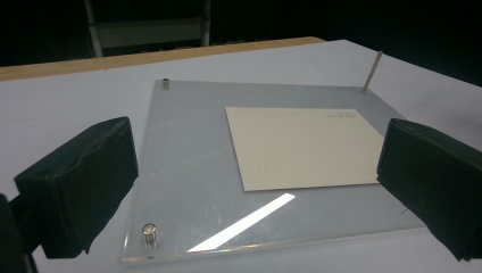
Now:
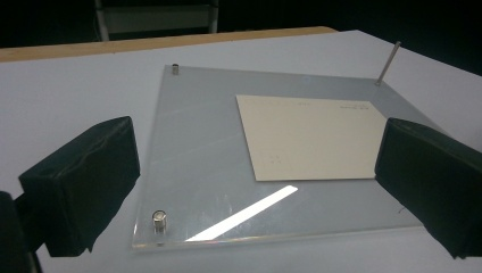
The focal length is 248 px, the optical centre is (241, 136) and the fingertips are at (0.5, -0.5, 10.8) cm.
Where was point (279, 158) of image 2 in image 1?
[268, 168]
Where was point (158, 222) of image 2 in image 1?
[148, 235]
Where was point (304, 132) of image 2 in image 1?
[292, 141]
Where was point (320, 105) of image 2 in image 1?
[307, 114]
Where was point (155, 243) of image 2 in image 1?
[145, 256]
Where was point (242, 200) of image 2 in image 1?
[231, 211]
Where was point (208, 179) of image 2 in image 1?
[198, 190]
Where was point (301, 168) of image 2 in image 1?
[290, 177]
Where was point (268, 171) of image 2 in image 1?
[257, 181]
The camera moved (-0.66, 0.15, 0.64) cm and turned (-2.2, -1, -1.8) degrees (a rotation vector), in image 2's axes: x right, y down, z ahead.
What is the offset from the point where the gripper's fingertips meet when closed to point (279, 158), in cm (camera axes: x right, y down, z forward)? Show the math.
Match in image 1: (268, 168)
Lens distortion: small
Corrected for the turn = (268, 168) rotated by (2.2, 1, 1.8) degrees = (271, 159)
Disparity in x = 271 - 279 = -8 px, too small to triangulate
Depth ~ 22.1 cm
Right of the camera = (x - centre x) * depth / focal length = (279 - 241) * 22.1 / 248 = 3.4 cm
Down from the camera = (y - centre y) * depth / focal length = (158 - 136) * 22.1 / 248 = 2.0 cm
Offset = (right, down, depth) - fingertips = (3.4, 2.0, 22.1) - (0.5, -0.5, 10.8) = (2.9, 2.5, 11.3) cm
If I closed now, would that point be between the fingertips? no
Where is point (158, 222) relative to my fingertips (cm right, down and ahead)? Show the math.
Match in image 1: (148, 235)
Lens distortion: small
Corrected for the turn = (148, 235) rotated by (2.2, 1, 1.8) degrees = (151, 221)
Disparity in x = 151 - 158 = -7 px, too small to triangulate
Depth ~ 15.2 cm
Right of the camera = (x - centre x) * depth / focal length = (158 - 241) * 15.2 / 248 = -5.1 cm
Down from the camera = (y - centre y) * depth / focal length = (222 - 136) * 15.2 / 248 = 5.3 cm
Offset = (right, down, depth) - fingertips = (-5.1, 5.3, 15.2) - (0.5, -0.5, 10.8) = (-5.6, 5.8, 4.4) cm
If I closed now, would that point be between the fingertips? no
